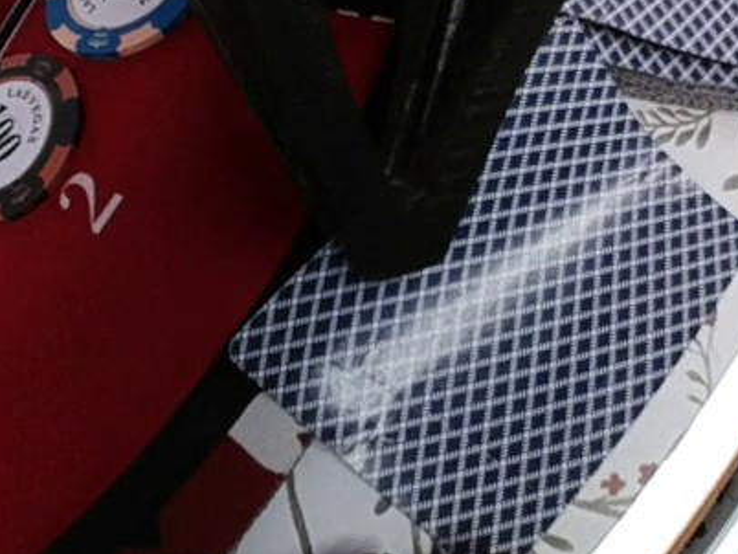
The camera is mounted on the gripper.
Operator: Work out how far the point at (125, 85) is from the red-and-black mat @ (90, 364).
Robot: 5.6 cm.
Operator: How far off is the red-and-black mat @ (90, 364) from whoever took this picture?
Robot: 10.6 cm.
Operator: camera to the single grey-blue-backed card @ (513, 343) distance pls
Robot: 10.5 cm.
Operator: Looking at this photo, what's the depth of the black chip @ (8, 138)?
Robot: 11.5 cm.
